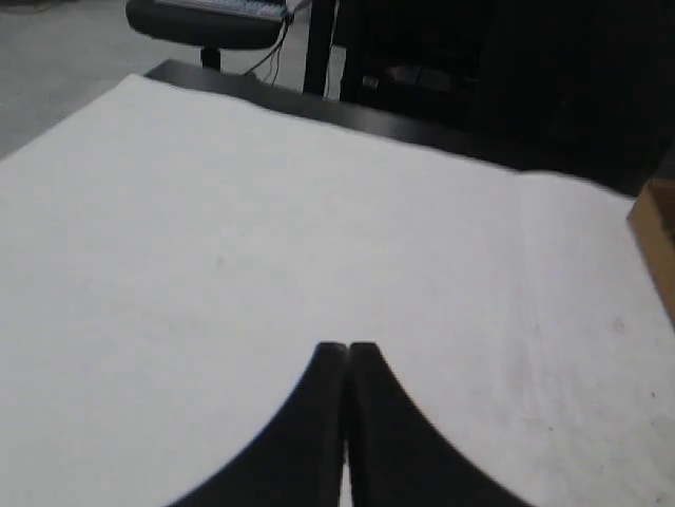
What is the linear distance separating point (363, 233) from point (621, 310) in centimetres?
19.4

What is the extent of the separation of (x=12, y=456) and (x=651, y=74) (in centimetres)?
70.3

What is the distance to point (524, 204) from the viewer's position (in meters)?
0.473

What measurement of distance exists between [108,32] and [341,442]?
301.4 cm

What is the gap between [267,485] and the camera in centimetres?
6.4

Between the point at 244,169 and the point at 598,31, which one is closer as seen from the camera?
the point at 244,169

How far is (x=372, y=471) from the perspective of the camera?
6.9 centimetres

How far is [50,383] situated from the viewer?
0.854ft

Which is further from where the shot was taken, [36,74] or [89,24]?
[89,24]

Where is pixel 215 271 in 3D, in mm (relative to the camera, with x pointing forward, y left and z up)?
(340, 80, -27)

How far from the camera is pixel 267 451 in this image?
0.073 metres

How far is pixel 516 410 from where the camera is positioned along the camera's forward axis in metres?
0.293

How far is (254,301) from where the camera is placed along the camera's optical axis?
32.4 cm

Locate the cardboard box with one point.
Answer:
(656, 226)

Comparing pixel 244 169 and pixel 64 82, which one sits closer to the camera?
pixel 244 169

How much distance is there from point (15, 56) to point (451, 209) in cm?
248.7

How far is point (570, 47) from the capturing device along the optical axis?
62.7 cm

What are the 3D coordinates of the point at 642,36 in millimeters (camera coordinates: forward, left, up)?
(602, -348, 223)
